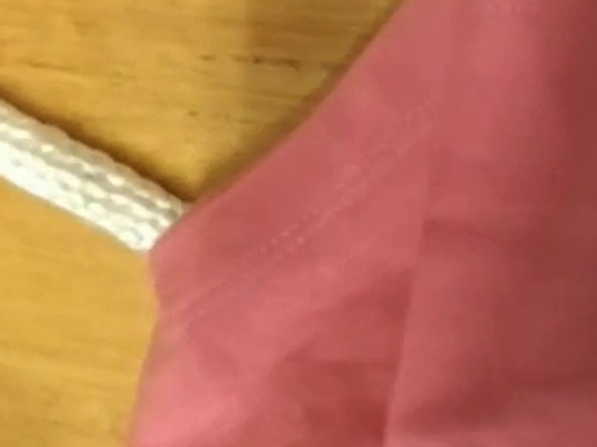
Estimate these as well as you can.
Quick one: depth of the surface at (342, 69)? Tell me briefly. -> The surface at (342, 69) sits about 20.9 cm away.
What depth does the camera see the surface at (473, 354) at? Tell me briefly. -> Maybe 16.3 cm.
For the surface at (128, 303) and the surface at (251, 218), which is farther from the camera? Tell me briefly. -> The surface at (128, 303), I'd say.
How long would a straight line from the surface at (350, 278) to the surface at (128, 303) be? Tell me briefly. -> I'd say 7.7 cm.
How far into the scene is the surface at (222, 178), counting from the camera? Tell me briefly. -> 22.7 cm or so.
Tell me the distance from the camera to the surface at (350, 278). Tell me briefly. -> I'd estimate 18.9 cm.
